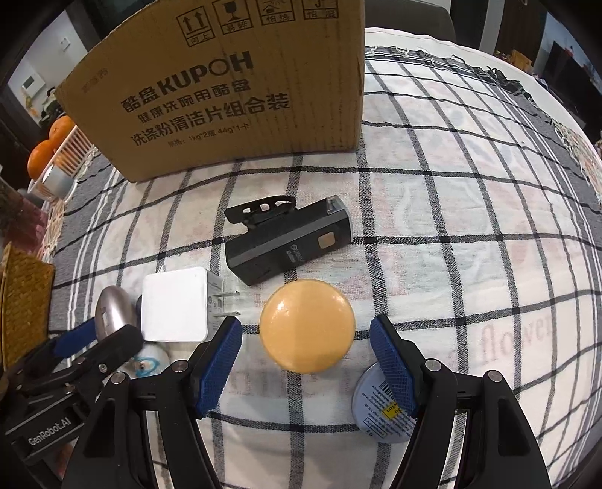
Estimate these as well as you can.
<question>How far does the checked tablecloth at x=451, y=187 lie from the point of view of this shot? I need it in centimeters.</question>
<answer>14.7 centimeters</answer>
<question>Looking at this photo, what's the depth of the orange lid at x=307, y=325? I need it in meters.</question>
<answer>0.091 meters</answer>
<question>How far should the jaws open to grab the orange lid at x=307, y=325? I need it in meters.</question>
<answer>0.040 meters</answer>
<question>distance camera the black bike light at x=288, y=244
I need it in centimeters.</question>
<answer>11.9 centimeters</answer>
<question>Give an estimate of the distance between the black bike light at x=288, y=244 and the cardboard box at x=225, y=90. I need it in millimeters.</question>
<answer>103 millimeters</answer>
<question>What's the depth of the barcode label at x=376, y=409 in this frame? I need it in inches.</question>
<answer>3.6 inches</answer>
